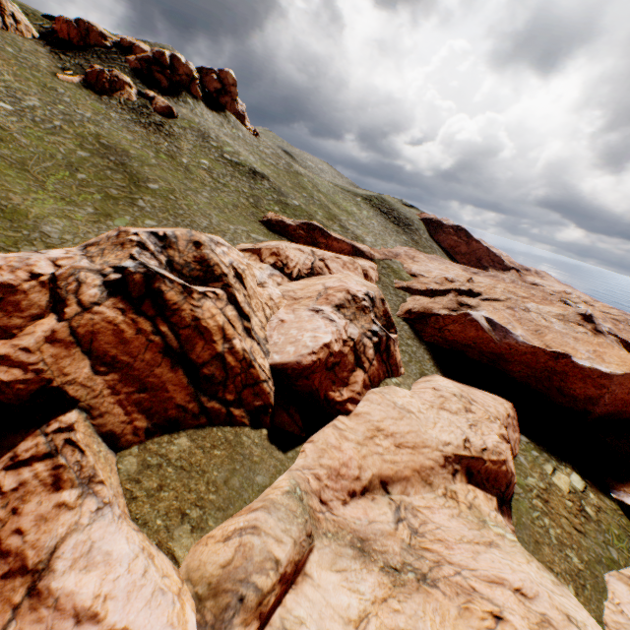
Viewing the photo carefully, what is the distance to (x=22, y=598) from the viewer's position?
32.6ft

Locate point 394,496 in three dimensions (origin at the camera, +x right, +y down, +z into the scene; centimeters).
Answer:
(463, 1061, 1841)

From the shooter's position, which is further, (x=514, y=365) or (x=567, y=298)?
(x=567, y=298)

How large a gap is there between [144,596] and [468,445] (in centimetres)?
2004

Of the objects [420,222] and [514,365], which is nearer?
[514,365]

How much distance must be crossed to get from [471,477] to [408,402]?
615 cm

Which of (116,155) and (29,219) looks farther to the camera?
(116,155)

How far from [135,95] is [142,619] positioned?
59242 mm

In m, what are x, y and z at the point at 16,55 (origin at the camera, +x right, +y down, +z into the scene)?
(-36.90, -32.04, 38.91)

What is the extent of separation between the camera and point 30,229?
2161 cm

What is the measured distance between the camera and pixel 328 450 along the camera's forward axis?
1895 cm

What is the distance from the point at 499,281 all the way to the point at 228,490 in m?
63.5

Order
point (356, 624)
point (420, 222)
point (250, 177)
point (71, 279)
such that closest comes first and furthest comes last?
1. point (356, 624)
2. point (71, 279)
3. point (250, 177)
4. point (420, 222)

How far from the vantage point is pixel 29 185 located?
24672 millimetres

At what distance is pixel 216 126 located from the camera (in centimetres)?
5653

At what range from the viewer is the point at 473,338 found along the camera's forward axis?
119ft

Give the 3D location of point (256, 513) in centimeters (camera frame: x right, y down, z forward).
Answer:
(-259, 878, 1394)

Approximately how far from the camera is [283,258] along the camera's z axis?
32125 mm

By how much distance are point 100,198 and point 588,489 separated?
2045 inches

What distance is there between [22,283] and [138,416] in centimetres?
807

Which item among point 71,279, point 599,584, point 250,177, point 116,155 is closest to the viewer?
point 71,279

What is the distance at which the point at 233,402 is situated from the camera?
18359 millimetres

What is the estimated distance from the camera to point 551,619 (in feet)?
39.7
